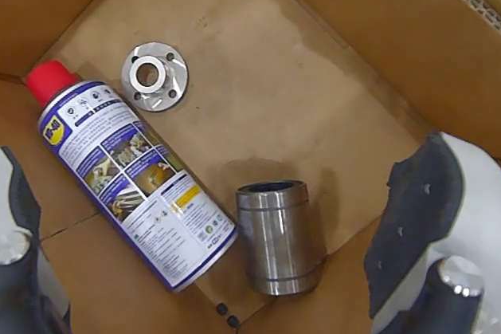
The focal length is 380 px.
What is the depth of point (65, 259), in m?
0.215
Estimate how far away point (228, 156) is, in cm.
30.6
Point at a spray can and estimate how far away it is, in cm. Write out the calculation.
Location: (137, 181)
Edges: (37, 66), (210, 266)
Span in pixels = sqrt((210 - 37)^2 + (266 - 66)^2) = 264 px
Physical span: about 19.6 cm
Distance = focal length * physical span / span in pixels = 380 * 19.6 / 264 = 28.2 cm
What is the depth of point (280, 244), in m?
0.256
